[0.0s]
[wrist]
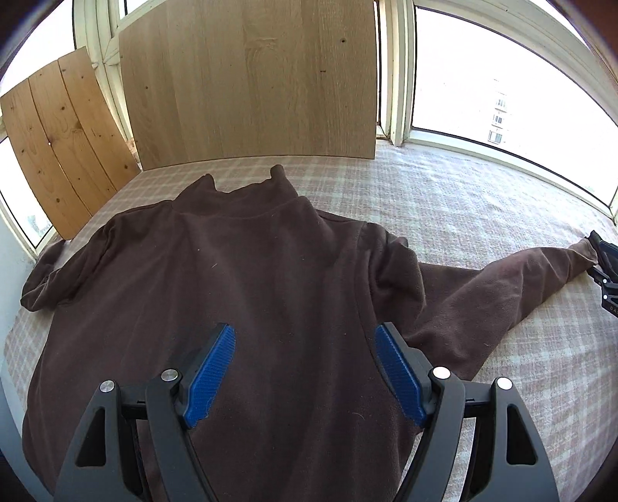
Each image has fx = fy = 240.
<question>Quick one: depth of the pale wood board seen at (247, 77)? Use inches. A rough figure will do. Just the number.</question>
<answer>12</answer>
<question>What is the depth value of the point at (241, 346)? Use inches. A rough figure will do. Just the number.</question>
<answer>7</answer>
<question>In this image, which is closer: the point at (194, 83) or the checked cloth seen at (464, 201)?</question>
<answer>checked cloth seen at (464, 201)</answer>
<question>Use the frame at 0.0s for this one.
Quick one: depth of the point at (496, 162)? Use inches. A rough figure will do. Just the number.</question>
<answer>15</answer>
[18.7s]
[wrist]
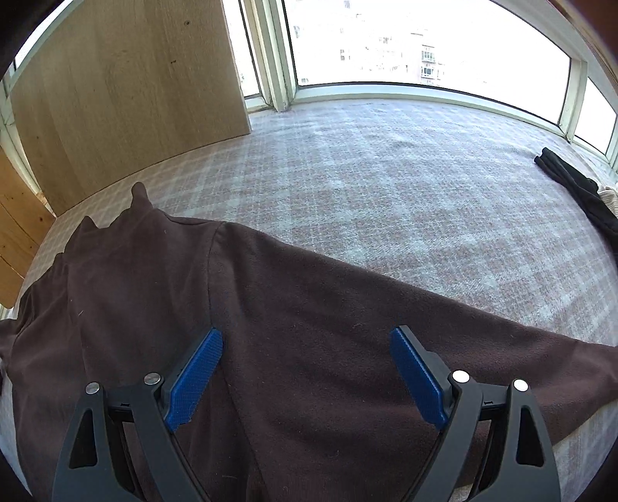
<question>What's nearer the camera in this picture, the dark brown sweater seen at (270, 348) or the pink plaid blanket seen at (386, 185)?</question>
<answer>dark brown sweater</answer>
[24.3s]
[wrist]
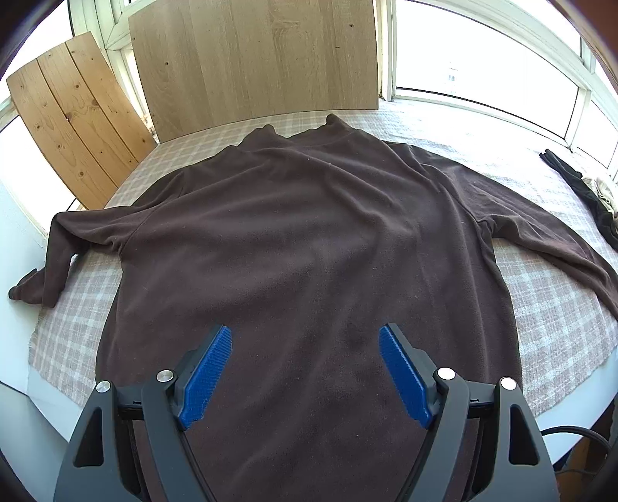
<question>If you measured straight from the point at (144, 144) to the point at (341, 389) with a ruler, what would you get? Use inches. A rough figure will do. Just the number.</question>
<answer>26</answer>
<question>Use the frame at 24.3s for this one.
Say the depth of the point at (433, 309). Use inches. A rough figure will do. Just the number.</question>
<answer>7</answer>
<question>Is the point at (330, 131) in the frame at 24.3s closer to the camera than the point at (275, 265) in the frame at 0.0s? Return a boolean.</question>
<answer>False</answer>
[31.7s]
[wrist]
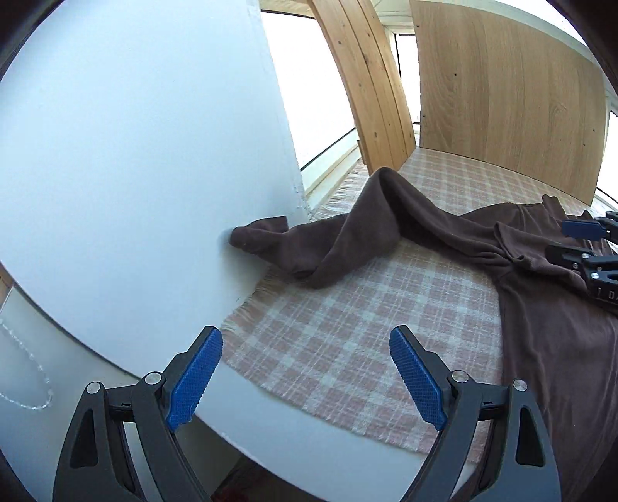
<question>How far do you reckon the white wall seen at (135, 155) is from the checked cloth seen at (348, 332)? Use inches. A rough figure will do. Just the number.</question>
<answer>10</answer>
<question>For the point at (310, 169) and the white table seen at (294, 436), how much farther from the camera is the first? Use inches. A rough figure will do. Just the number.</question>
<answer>10</answer>
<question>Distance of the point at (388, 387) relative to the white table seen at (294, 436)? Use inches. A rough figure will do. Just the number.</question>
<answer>4</answer>
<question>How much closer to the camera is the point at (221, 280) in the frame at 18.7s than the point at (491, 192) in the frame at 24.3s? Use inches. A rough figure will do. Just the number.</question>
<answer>4</answer>
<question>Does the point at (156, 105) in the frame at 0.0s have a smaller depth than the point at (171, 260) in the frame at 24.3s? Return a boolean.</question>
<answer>False</answer>
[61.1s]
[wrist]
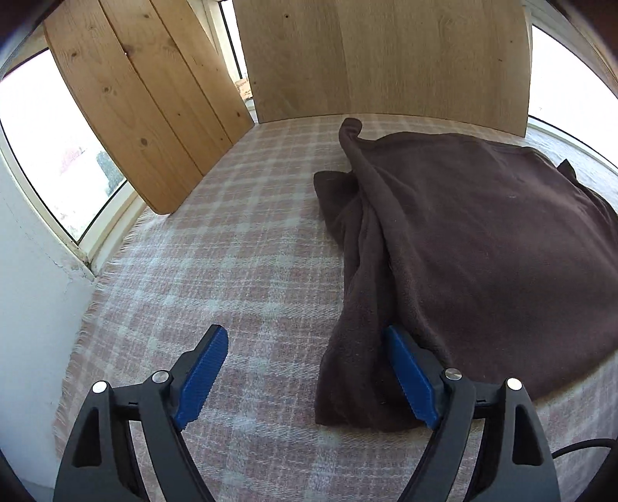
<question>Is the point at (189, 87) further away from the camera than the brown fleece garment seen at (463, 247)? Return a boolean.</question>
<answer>True</answer>
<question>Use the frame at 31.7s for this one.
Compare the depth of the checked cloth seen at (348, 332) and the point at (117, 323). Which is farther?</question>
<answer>checked cloth seen at (348, 332)</answer>
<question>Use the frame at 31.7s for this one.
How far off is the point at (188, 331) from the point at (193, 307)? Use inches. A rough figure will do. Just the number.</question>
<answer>1</answer>
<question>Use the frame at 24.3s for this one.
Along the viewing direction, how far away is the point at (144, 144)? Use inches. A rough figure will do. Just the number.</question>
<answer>18</answer>
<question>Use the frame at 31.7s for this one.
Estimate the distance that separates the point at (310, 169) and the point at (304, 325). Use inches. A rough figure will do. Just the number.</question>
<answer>12</answer>
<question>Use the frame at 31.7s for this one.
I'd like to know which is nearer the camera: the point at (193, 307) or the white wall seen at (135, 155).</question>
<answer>white wall seen at (135, 155)</answer>
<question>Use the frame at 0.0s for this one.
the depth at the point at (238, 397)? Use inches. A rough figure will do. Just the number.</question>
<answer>5</answer>
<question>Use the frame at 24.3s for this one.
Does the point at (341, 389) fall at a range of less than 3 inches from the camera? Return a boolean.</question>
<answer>False</answer>
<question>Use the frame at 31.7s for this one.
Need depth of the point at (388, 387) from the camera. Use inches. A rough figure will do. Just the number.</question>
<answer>7</answer>
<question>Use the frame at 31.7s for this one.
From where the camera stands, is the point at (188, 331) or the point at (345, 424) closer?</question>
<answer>point at (345, 424)</answer>
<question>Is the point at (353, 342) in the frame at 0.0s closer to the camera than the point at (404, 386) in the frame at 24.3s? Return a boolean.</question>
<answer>False</answer>
